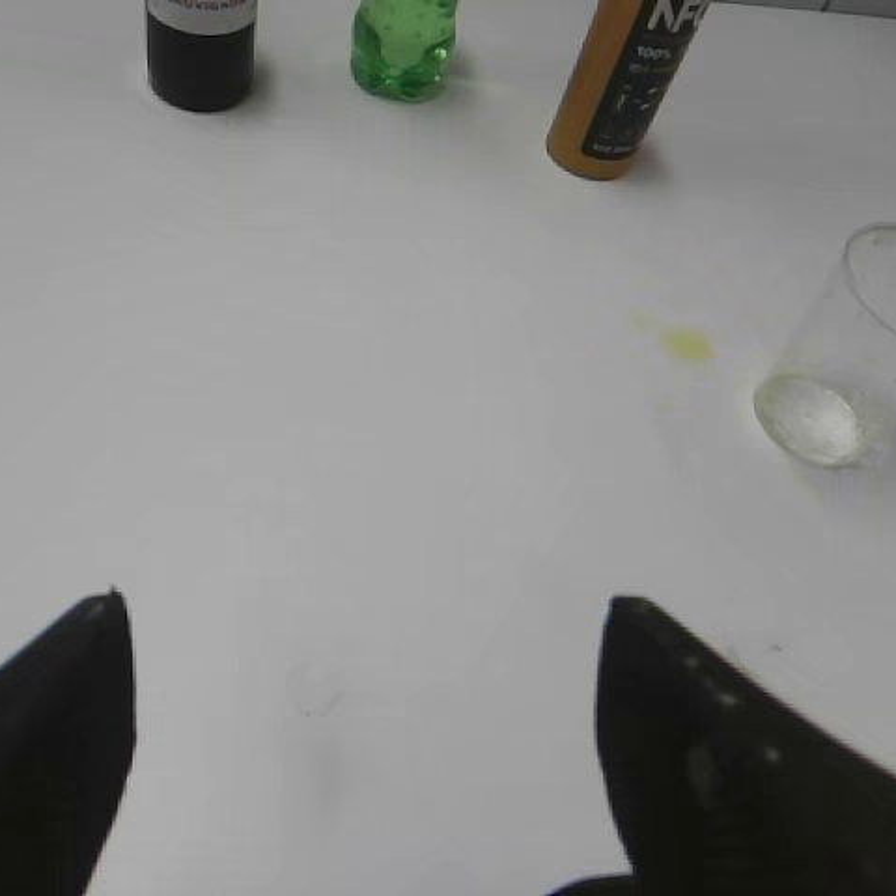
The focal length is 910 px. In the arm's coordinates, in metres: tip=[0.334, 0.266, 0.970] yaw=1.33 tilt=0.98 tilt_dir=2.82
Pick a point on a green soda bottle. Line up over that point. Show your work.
Green soda bottle: at (404, 47)
Going straight down, the gripper lands: below the picture
Error right in the picture: about 0.043 m
Error up in the picture: about 0.412 m
Picture right, in the arm's axes = (cos(yaw), sin(yaw)) = (cos(1.33), sin(1.33)) = (0.238, 0.971)
Picture up, in the arm's axes = (-sin(yaw), cos(yaw)) = (-0.971, 0.238)
Move = error right * picture right + error up * picture up = 0.043 * (0.238, 0.971) + 0.412 * (-0.971, 0.238) = (-0.390, 0.140) m
New position = tip + move = (0.334, 0.266) + (-0.390, 0.140) = (-0.056, 0.406) m
Length of the move = sqrt((-0.390)^2 + 0.140^2) = 0.414 m
Lined up to begin with (within 0.02 m)? 0.414 >= 0.02, so no
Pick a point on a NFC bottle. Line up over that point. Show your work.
NFC bottle: at (626, 88)
Going straight down, the gripper lands: below the picture
Error right in the picture: about 0.146 m
Error up in the picture: about 0.353 m
Picture right, in the arm's axes = (cos(yaw), sin(yaw)) = (cos(1.33), sin(1.33)) = (0.238, 0.971)
Picture up, in the arm's axes = (-sin(yaw), cos(yaw)) = (-0.971, 0.238)
Move = error right * picture right + error up * picture up = 0.146 * (0.238, 0.971) + 0.353 * (-0.971, 0.238) = (-0.308, 0.226) m
New position = tip + move = (0.334, 0.266) + (-0.308, 0.226) = (0.026, 0.492) m
Length of the move = sqrt((-0.308)^2 + 0.226^2) = 0.382 m
Lined up to begin with (within 0.02 m)? 0.382 >= 0.02, so no
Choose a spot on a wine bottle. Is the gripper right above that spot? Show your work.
Wine bottle: at (200, 51)
Going straight down, the gripper lands: below the picture
Error right in the picture: about -0.064 m
Error up in the picture: about 0.386 m
Picture right, in the arm's axes = (cos(yaw), sin(yaw)) = (cos(1.33), sin(1.33)) = (0.238, 0.971)
Picture up, in the arm's axes = (-sin(yaw), cos(yaw)) = (-0.971, 0.238)
Move = error right * picture right + error up * picture up = -0.064 * (0.238, 0.971) + 0.386 * (-0.971, 0.238) = (-0.390, 0.030) m
New position = tip + move = (0.334, 0.266) + (-0.390, 0.030) = (-0.056, 0.296) m
Length of the move = sqrt((-0.390)^2 + 0.030^2) = 0.391 m
Lined up (within 0.02 m)? 0.391 >= 0.02, so no
